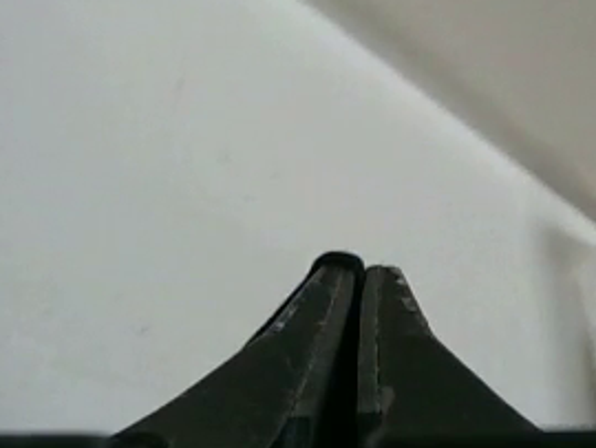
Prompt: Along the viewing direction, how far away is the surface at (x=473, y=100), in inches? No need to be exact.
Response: It's about 34 in away.

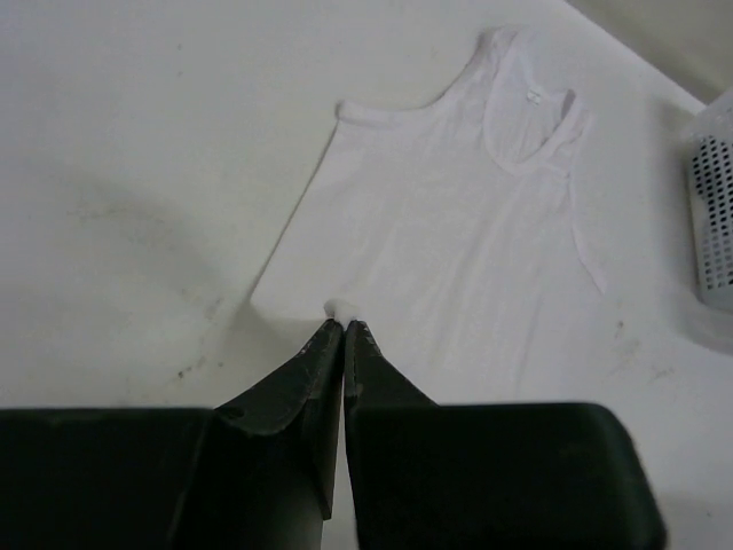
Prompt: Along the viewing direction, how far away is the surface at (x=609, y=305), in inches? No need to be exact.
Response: It's about 20 in away.

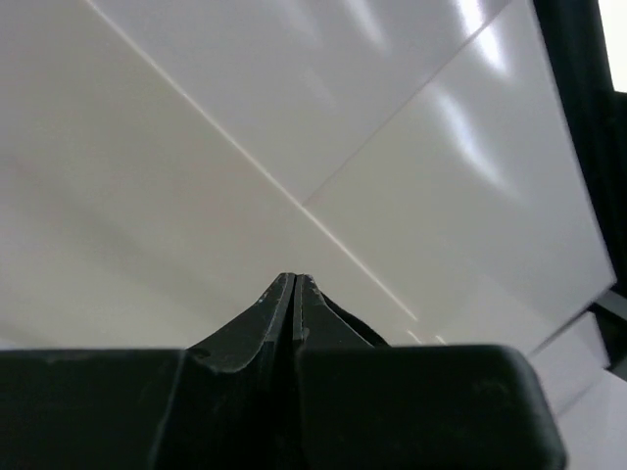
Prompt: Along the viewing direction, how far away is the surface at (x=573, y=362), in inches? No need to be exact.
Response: It's about 66 in away.

